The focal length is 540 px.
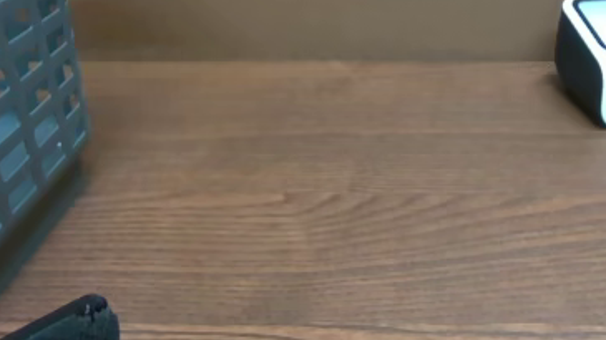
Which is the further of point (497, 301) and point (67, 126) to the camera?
point (67, 126)

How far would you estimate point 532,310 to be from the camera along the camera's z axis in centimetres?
29.3

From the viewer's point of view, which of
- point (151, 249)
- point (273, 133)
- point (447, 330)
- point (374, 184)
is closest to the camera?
point (447, 330)

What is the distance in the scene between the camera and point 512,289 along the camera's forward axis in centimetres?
30.8

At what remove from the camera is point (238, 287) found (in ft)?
1.10

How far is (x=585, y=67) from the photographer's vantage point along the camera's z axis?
0.45m

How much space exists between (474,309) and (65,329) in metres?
0.26

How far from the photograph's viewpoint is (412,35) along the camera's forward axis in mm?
592

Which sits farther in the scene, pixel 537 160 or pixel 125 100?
pixel 125 100

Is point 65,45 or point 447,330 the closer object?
point 447,330

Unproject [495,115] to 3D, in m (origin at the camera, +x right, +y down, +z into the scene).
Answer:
(0.179, -0.051, 0.478)

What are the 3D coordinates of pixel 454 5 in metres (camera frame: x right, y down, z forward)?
(0.166, -0.180, 0.564)

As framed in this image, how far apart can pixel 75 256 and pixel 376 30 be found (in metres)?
0.38

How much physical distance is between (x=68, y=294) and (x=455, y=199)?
0.25m

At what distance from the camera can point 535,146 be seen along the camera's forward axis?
1.408 feet

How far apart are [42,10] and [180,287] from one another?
192 millimetres

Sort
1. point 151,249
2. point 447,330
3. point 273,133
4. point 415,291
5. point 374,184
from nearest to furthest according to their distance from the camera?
point 447,330, point 415,291, point 151,249, point 374,184, point 273,133

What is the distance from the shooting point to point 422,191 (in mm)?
396

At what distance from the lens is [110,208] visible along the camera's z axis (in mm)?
419

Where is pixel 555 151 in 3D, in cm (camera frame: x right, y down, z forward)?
(20.9, -1.5, 41.9)

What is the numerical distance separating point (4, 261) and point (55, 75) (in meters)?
0.12

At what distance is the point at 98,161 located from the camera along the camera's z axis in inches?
18.66
